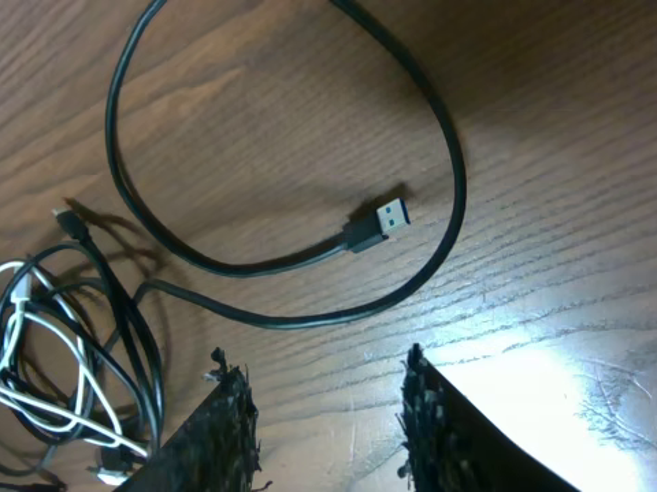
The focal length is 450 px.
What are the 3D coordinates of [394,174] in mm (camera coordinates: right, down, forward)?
(29, -31, 194)

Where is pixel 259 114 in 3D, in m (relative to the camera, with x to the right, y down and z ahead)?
(-0.033, -0.062, 0.208)

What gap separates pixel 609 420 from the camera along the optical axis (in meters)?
0.187

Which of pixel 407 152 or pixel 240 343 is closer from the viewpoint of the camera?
pixel 407 152

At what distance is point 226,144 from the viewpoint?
217 mm

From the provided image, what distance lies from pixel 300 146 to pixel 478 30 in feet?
0.285

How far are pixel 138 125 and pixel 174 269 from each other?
8.0 centimetres

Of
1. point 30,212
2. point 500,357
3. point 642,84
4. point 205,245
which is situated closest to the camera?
point 642,84

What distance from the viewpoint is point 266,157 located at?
21.2cm

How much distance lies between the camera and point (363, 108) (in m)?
0.192

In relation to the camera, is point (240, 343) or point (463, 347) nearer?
point (463, 347)

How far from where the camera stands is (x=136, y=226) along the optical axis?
0.246 m

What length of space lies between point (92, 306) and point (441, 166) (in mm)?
222

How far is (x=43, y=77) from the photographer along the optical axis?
24.5cm

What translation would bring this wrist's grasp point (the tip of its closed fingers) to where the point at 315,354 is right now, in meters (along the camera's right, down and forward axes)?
(-0.004, 0.021, 0.131)

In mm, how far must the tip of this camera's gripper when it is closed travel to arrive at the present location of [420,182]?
122

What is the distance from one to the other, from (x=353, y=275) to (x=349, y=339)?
0.033m

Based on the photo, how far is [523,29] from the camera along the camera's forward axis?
167 millimetres

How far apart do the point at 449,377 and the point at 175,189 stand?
0.544ft

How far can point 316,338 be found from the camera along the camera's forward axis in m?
0.223

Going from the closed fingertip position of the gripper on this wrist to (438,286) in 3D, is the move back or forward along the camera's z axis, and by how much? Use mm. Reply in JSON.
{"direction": "forward", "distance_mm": 103}

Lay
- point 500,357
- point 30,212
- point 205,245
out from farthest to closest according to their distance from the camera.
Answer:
point 30,212
point 205,245
point 500,357

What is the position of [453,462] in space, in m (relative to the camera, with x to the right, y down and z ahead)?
(0.018, 0.031, 0.064)

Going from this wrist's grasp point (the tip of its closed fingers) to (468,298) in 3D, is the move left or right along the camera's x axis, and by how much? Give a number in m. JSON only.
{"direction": "right", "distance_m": 0.064}

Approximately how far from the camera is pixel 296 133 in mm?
204
